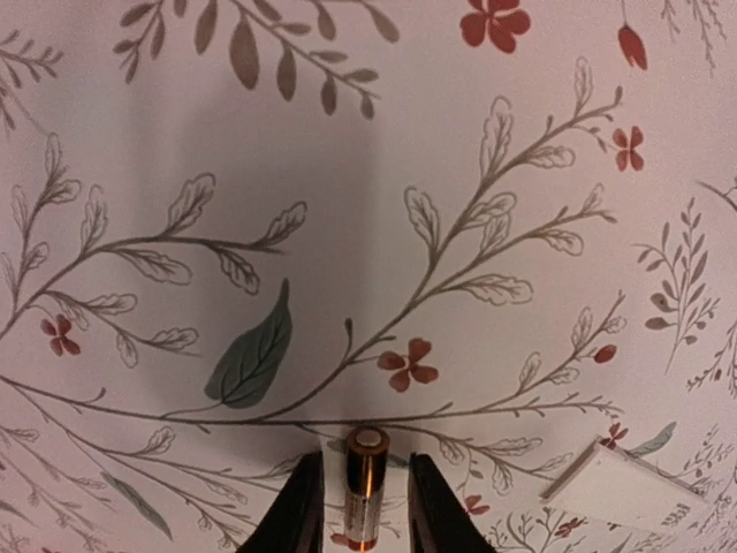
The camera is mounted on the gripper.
The lateral correction needed for the thin white plastic cover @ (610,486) is to the right.
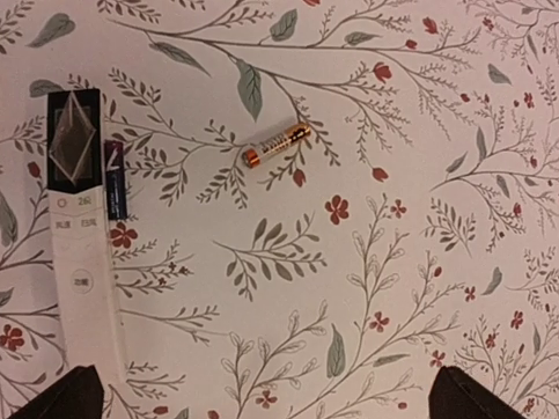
The lateral correction needed for the blackish battery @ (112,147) is to the left.
